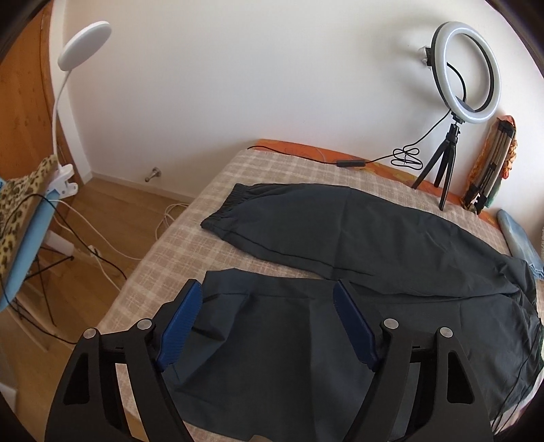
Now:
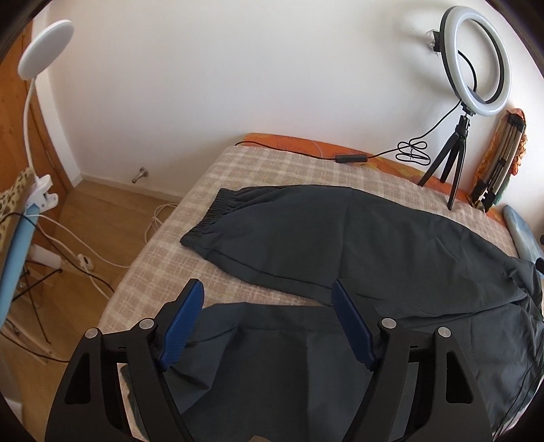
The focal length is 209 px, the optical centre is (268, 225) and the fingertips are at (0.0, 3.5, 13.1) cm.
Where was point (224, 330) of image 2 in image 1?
[240, 291]
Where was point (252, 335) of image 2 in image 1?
[261, 301]
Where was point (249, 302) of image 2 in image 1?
[260, 273]
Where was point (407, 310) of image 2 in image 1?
[397, 287]
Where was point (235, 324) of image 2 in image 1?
[248, 291]
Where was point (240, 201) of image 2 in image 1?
[253, 194]
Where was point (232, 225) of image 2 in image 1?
[246, 213]
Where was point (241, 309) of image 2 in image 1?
[253, 280]
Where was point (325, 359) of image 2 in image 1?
[326, 323]
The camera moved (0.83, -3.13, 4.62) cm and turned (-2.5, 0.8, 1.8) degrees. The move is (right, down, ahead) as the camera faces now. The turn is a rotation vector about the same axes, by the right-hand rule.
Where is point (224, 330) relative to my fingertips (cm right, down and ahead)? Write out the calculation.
Same point in image 1: (240, 291)
Lens distortion: too large to triangulate
Estimated depth ~ 16.9 cm
Right of the camera ~ -3.9 cm
Down from the camera ~ 9.5 cm
Offset = (right, down, depth) - fingertips = (-3.9, 9.5, 16.9) - (0.0, 3.5, 13.1) = (-3.9, 6.0, 3.8) cm
Would the fingertips close on that exact spot? no
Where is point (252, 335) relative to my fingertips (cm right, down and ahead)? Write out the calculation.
Same point in image 1: (261, 301)
Lens distortion: too large to triangulate
Estimated depth ~ 17.9 cm
Right of the camera ~ -1.5 cm
Down from the camera ~ 10.5 cm
Offset = (right, down, depth) - fingertips = (-1.5, 10.5, 17.9) - (0.0, 3.5, 13.1) = (-1.5, 7.0, 4.8) cm
Would the fingertips close on that exact spot? no
